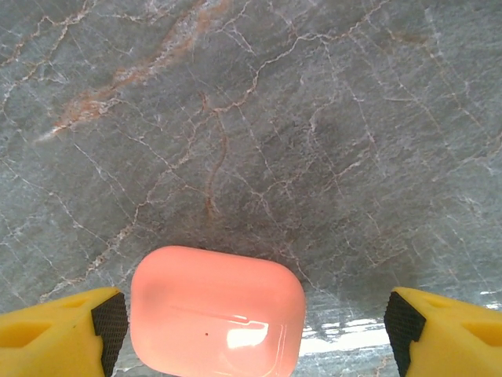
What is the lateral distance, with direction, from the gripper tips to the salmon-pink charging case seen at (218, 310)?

Left by 1.2 cm

